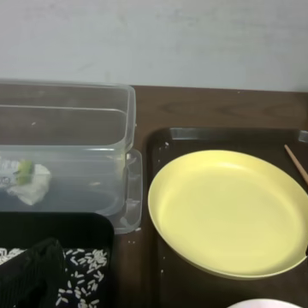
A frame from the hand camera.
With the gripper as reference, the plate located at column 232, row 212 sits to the right.
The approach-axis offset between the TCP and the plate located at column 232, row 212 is 7.3 inches.
